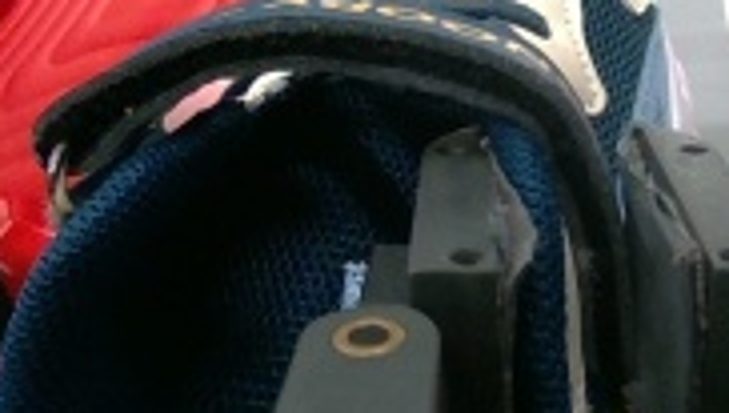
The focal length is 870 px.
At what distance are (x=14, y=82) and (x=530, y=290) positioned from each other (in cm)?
34.8

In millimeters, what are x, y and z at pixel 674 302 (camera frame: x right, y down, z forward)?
(29, 9, 80)

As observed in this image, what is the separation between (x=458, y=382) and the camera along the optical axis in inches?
3.05

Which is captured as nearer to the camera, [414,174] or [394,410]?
[394,410]

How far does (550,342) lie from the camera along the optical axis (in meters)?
0.09

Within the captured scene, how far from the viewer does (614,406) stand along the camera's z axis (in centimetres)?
9.7

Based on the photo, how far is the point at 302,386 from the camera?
66 millimetres

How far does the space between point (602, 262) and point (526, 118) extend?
1.8cm

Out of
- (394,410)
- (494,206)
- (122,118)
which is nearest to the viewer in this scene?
(394,410)

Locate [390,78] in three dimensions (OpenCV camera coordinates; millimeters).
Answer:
(3, -14, 95)

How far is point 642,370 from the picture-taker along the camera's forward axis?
92 mm

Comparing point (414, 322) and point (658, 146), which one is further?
point (658, 146)

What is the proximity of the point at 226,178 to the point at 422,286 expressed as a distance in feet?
0.16

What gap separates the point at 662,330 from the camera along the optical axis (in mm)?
84

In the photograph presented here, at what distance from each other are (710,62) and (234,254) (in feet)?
5.46

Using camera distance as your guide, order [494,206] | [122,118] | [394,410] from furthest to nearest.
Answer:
[122,118]
[494,206]
[394,410]

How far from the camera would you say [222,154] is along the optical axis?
0.12m

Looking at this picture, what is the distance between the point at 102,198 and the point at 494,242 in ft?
0.16

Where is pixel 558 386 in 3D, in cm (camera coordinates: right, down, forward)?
(2.0, 1.9, 9.0)

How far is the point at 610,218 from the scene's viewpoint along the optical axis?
0.09m

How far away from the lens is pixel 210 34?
97mm

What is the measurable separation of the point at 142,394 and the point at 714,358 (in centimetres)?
7.4
